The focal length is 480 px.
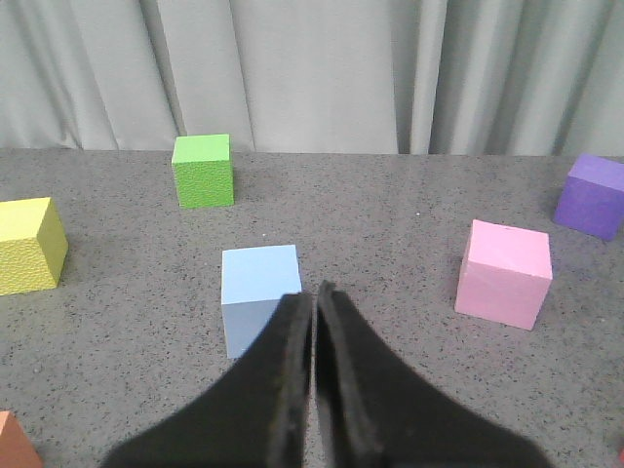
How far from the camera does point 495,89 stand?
63.9 centimetres

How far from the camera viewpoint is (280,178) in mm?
599

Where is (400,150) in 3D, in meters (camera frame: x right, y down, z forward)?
(0.123, -0.087, 0.671)

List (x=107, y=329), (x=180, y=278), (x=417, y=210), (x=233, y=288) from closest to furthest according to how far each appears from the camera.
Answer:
(x=233, y=288) < (x=107, y=329) < (x=180, y=278) < (x=417, y=210)

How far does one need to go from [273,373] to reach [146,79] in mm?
586

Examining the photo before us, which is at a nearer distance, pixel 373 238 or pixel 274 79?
pixel 373 238

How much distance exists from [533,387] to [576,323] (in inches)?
3.42

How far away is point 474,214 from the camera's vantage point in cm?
53.8

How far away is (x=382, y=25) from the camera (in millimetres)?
563

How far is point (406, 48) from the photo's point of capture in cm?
59.6

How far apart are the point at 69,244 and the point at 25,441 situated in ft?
0.80

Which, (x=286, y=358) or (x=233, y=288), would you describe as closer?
(x=286, y=358)

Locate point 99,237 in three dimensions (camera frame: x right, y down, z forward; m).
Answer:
(-0.222, 0.026, 0.502)

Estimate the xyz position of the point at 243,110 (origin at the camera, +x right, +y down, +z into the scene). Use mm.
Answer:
(-90, -131, 619)

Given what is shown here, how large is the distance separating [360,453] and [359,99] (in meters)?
0.58

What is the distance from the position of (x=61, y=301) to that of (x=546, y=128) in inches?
23.89

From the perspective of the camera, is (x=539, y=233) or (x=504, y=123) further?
(x=504, y=123)

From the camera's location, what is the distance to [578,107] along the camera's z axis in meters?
0.66

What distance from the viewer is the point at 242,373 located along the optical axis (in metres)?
0.08

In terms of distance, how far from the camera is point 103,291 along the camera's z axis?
43.8cm

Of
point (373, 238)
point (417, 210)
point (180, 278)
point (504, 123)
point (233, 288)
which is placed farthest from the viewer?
point (504, 123)

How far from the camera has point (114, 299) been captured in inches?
16.89

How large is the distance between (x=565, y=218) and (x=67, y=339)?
496mm
